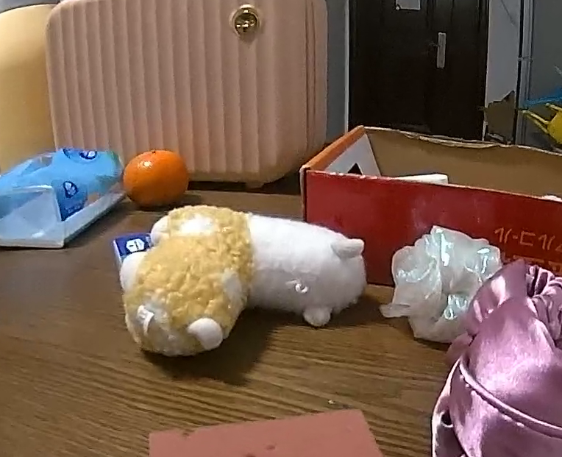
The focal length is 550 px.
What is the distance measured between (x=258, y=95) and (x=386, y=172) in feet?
0.481

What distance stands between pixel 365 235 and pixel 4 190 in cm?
30.1

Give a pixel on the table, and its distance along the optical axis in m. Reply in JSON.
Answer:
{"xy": [25, 433], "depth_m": 0.208}

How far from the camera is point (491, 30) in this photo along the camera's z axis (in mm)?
4235

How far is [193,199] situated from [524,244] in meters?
0.341

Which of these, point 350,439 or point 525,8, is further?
point 525,8

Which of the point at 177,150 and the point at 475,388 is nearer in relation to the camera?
the point at 475,388

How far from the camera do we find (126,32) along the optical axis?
0.552 m

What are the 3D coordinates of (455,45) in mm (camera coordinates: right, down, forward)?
(1453, -1641, 4390)

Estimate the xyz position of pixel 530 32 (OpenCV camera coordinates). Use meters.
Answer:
(1.289, -1.127, 2.606)

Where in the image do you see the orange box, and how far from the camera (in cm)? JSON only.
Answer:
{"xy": [540, 245], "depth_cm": 30.2}

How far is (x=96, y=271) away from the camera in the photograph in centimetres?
37.9

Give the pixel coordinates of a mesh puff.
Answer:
(440, 282)

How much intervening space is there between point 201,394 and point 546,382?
148 mm

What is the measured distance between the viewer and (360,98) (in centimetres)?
483.2

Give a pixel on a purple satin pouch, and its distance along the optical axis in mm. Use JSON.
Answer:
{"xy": [518, 403], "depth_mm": 156}

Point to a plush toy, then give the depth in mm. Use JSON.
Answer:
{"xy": [238, 278], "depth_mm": 269}

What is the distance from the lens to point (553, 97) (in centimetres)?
247.1

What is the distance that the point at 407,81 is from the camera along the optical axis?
182.53 inches

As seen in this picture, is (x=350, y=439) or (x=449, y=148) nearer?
(x=350, y=439)

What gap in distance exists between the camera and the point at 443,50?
174.95 inches

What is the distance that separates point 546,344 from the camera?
159 mm
